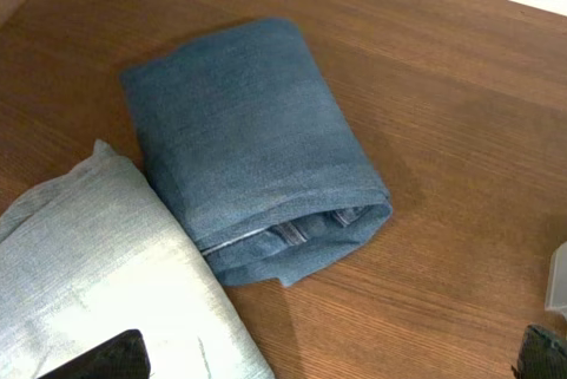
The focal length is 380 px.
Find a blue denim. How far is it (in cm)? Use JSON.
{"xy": [263, 177], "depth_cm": 31.6}
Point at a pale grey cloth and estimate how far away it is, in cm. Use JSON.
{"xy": [91, 272], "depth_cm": 28.7}
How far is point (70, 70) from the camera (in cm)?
42.4
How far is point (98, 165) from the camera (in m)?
0.31
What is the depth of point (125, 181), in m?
0.31
